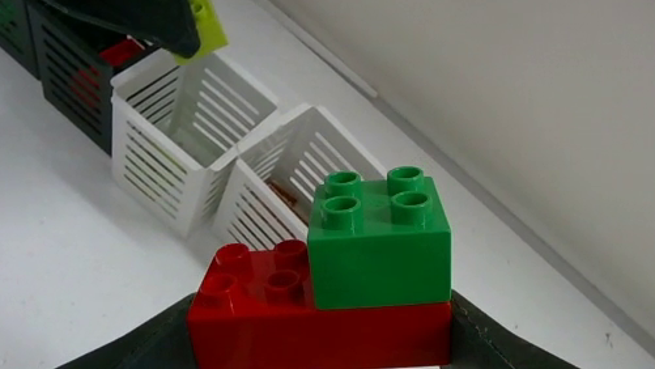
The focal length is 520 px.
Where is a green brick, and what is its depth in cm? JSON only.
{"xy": [382, 240], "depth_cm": 11.3}
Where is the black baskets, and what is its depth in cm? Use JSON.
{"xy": [59, 76], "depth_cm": 36.4}
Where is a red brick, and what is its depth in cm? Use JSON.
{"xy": [314, 325], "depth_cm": 12.4}
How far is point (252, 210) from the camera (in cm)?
34.7
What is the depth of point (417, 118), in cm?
56.5
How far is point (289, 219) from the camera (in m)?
0.319
